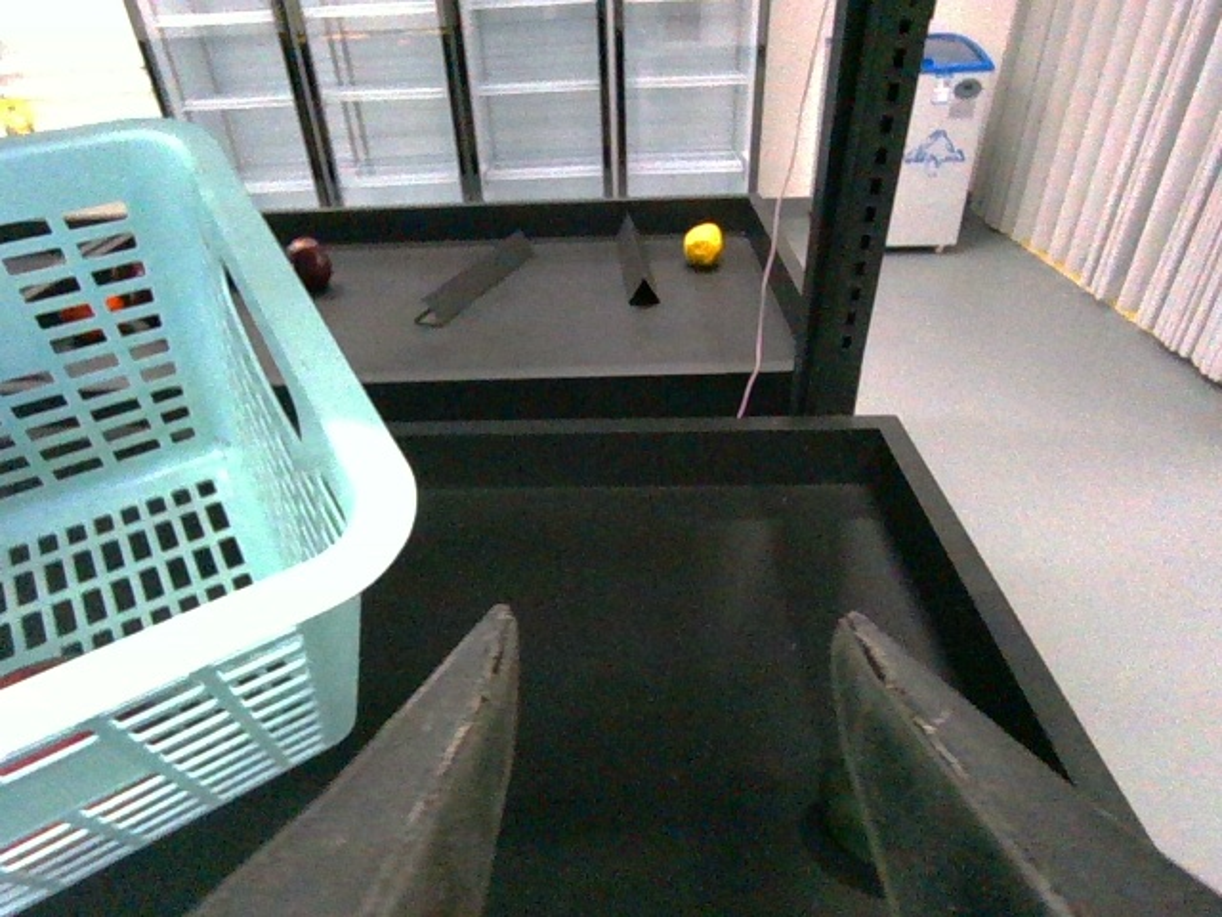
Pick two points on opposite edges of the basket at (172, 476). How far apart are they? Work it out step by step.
Physical size ≈ 28.4 cm
Edges: (208, 134), (208, 810)
Size in pixels = 810 - 134 = 676 px
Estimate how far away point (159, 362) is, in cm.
38.6
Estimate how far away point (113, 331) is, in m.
0.361
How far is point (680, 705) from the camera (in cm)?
56.8
